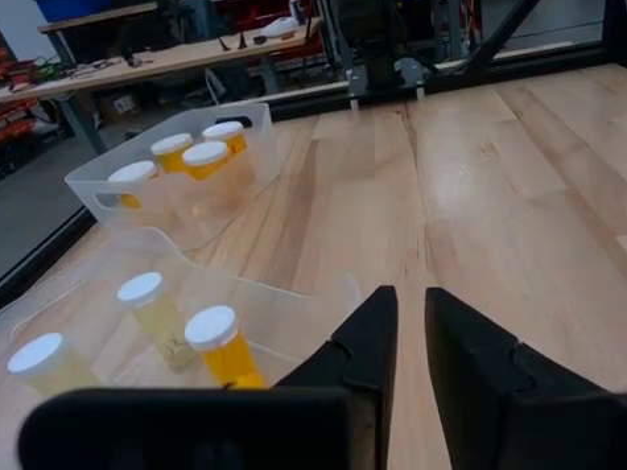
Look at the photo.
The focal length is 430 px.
[request] If arms enter from the left and right edges of the photo and the nearer arm always does the grasp, should the left arm take the white cap near (211, 325)? Return JSON.
[reply] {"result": "yes"}
[request] Should a planner that only sees the right half of the picture be able to grasp the bottle near (141, 293)? Return JSON.
[reply] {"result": "no"}
